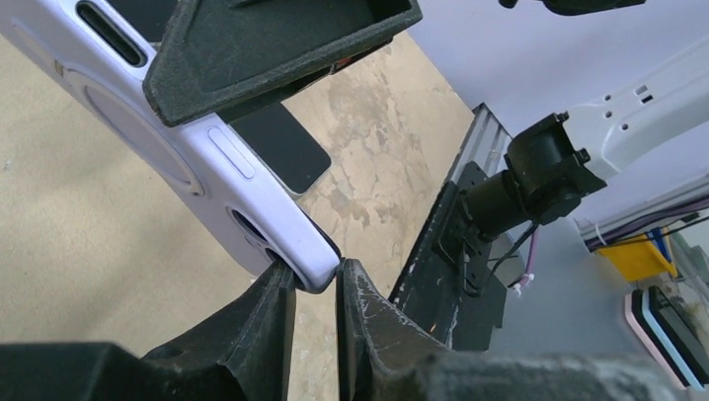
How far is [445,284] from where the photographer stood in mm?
420

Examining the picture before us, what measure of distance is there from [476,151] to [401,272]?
11.74 inches

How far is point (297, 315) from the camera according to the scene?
0.294 meters

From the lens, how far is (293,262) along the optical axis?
0.124 meters

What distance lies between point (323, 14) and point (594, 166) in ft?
1.136

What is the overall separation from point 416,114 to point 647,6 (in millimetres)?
340

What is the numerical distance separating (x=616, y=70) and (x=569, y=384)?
72.8cm

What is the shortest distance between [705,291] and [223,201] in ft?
4.675

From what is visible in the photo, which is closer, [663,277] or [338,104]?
[338,104]

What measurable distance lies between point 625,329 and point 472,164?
391 millimetres

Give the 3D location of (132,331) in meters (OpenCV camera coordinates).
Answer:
(-0.117, 0.069, 0.219)

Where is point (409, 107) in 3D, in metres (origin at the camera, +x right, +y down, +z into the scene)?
(0.071, -0.122, 0.557)

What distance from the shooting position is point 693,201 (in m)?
0.652

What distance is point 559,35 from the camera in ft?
2.070

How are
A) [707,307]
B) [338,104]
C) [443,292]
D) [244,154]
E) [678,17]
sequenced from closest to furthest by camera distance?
[244,154] < [443,292] < [338,104] < [678,17] < [707,307]

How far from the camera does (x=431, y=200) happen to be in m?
0.485

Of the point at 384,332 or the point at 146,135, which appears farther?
the point at 146,135

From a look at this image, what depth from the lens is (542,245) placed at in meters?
0.620

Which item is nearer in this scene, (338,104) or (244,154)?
(244,154)

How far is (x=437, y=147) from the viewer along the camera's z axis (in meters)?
0.557

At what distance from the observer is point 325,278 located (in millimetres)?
127

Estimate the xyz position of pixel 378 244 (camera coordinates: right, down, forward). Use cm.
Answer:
(2.1, 4.0, 38.7)

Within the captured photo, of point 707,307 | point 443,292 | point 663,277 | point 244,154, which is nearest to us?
point 244,154
